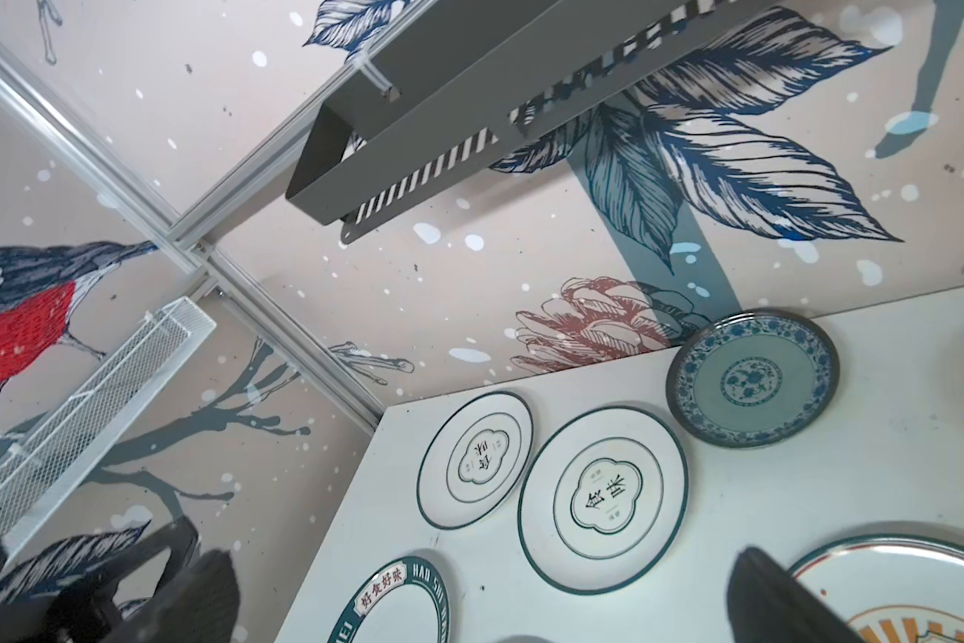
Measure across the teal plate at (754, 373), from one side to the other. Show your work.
Real size ≈ 13.3 cm
Edge pixels: (729, 316), (775, 440)
Size in the image = √((775 − 729)² + (440 − 316)²) = 132 px
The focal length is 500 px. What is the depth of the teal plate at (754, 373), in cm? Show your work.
Depth = focal length × real size ÷ size in the image = 500 × 13.3 ÷ 132 = 50.4 cm
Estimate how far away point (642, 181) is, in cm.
48.4
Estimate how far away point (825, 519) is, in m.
0.369
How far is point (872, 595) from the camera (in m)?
0.325
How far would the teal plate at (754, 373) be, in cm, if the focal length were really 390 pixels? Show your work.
Depth = focal length × real size ÷ size in the image = 390 × 13.3 ÷ 132 = 39.3 cm
